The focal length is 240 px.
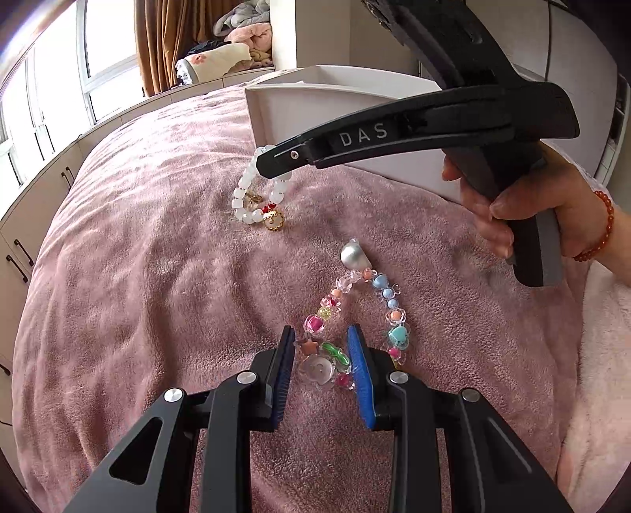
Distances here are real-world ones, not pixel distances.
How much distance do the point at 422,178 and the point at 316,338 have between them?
0.195 m

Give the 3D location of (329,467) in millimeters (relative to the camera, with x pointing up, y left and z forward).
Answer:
(-93, -6, 88)

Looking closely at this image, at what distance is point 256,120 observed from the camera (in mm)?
246

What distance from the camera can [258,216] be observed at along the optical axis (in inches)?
7.35

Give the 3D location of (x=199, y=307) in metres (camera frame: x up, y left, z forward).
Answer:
(-0.022, 0.076, 0.142)

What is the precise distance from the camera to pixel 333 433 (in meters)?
0.100

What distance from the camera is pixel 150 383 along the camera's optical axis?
0.344 ft

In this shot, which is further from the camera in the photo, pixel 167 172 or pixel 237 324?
pixel 167 172

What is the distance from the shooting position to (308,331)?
0.447 ft

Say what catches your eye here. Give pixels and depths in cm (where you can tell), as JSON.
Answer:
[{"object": "pink blanket", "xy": [138, 276], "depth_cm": 14.9}, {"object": "colourful bead bracelet", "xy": [355, 316]}, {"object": "white bead bracelet", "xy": [258, 193]}]

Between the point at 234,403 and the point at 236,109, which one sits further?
the point at 236,109

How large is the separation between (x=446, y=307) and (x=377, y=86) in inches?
13.08

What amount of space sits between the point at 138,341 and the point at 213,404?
0.333ft

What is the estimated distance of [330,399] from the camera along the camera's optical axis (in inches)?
4.40

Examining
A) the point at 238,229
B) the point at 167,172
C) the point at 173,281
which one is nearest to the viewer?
the point at 173,281

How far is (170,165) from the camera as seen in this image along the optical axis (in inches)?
10.07

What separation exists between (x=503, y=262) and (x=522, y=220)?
88 mm

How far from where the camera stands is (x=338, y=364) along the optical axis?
11.9 centimetres
